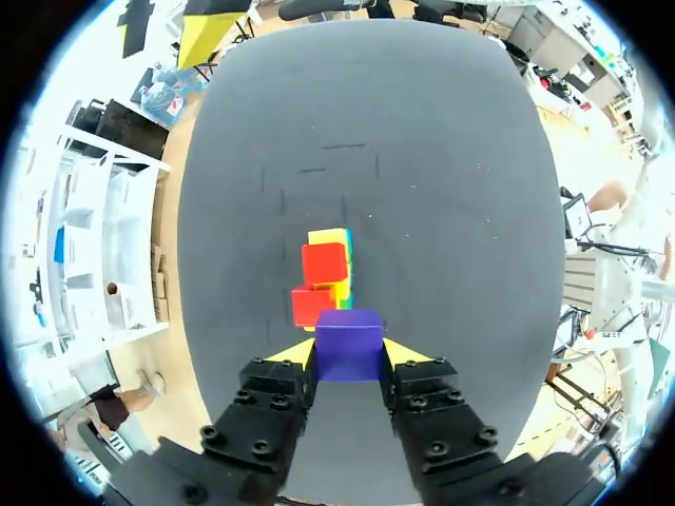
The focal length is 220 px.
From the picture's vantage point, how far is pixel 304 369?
8.0cm

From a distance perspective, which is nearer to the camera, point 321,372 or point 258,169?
point 321,372

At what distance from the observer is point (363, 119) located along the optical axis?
278mm

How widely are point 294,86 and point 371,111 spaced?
0.146 metres

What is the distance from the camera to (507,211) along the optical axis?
260mm

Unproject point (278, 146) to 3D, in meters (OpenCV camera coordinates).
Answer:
(-0.102, -0.166, 0.290)

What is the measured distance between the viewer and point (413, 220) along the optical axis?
0.274 metres

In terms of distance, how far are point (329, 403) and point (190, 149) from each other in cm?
50.9

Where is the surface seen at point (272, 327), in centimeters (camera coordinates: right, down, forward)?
(-10.8, 10.0, 29.5)

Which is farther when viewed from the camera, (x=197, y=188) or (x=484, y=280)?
(x=197, y=188)

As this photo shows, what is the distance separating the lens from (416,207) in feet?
0.897

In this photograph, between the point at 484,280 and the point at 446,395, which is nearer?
the point at 446,395

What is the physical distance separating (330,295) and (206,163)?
32.9 cm

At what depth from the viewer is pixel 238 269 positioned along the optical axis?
0.977 feet

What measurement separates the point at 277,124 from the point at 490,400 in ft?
1.893

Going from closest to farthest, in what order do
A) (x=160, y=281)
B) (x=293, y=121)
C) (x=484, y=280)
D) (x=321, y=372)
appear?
(x=321, y=372) → (x=484, y=280) → (x=293, y=121) → (x=160, y=281)

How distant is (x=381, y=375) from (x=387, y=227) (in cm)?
20.6

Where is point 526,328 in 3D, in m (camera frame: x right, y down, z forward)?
(0.289, 0.114, 0.258)

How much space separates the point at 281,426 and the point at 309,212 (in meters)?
0.262

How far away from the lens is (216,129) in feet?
0.985

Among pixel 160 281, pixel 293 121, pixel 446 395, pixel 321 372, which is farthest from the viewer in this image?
pixel 160 281

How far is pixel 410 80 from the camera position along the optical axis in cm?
27.0

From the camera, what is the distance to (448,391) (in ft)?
0.212
